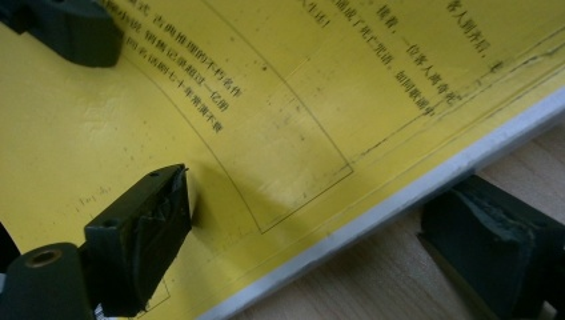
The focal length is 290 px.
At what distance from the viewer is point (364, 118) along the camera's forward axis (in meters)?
0.088

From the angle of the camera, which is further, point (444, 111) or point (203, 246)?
point (203, 246)

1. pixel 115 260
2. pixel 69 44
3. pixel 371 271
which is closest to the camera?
pixel 115 260

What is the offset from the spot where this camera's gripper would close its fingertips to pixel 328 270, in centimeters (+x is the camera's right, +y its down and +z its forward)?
(0.9, 3.3, -0.3)

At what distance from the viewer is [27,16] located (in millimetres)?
79

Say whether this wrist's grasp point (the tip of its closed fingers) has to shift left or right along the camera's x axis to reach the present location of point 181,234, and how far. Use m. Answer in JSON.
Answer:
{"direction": "left", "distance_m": 0.039}

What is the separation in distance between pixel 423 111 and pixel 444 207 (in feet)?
0.090

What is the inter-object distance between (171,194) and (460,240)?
0.247 ft

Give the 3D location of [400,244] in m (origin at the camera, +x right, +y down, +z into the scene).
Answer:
(0.042, 0.030, 0.102)

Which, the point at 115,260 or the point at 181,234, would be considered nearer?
the point at 115,260

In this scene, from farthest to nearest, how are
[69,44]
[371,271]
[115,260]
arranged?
[371,271]
[69,44]
[115,260]

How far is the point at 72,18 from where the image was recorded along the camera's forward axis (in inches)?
2.93

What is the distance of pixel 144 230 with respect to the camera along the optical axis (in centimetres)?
6.5

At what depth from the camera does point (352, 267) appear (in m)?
0.106

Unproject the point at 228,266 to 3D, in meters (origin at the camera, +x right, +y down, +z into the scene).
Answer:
(-0.019, 0.038, 0.105)

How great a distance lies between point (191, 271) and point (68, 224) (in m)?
0.063

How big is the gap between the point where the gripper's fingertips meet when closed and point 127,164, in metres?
0.071

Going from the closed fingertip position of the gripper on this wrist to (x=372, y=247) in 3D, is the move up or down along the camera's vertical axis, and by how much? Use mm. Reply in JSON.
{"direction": "down", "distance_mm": 23}

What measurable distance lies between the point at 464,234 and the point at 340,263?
0.162ft

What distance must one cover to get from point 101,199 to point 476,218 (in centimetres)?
13.1

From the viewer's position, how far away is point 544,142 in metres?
0.095

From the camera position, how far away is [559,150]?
93 mm

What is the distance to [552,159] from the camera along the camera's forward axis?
0.093m

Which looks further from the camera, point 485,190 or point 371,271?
point 371,271

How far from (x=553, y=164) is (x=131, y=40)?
144 millimetres

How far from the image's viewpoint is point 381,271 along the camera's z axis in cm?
10.1

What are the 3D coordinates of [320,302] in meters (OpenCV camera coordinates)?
(0.015, 0.052, 0.106)
